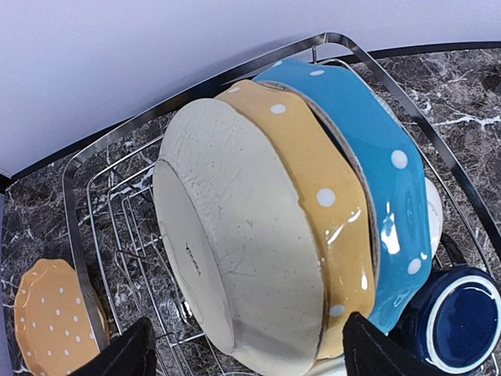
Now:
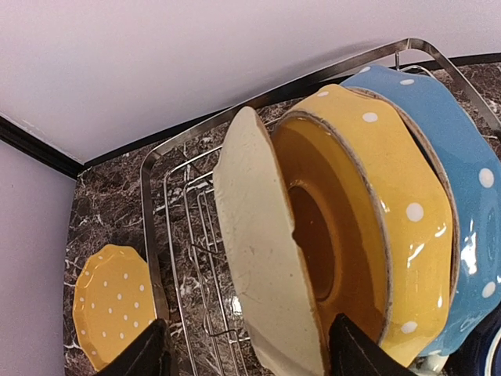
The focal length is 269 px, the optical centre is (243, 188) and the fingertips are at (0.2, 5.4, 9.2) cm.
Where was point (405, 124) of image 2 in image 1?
[314, 113]
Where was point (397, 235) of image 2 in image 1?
[311, 221]
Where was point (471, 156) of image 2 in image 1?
[382, 140]
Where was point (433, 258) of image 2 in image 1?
[350, 241]
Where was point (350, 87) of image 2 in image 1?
[261, 81]
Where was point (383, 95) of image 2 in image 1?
[293, 87]
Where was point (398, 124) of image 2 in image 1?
[305, 113]
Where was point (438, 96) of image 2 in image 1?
[348, 85]
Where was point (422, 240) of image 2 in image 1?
[336, 225]
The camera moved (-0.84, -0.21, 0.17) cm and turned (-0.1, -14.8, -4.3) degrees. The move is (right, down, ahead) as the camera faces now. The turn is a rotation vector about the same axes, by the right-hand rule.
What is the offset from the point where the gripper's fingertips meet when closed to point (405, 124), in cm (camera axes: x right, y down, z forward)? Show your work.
Same point in image 1: (314, 113)
Lens distortion: too large to triangulate
Estimated depth ≈ 9.7 cm
Right of the camera ≈ 6.9 cm
Down from the camera ≈ -2.7 cm
From the fingertips = (right, down, depth) − fingertips = (6.9, -2.7, 9.7) − (0.2, 5.4, 9.2) = (6.7, -8.1, 0.5) cm
Between the fingers? no
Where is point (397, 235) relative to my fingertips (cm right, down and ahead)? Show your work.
Same point in image 1: (311, 221)
Lens distortion: too large to triangulate
Estimated depth ≈ 8.4 cm
Right of the camera ≈ 5.4 cm
Down from the camera ≈ 1.6 cm
From the fingertips = (right, down, depth) − fingertips = (5.4, 1.6, 8.4) − (0.2, 5.4, 9.2) = (5.2, -3.8, -0.8) cm
Between the fingers? no
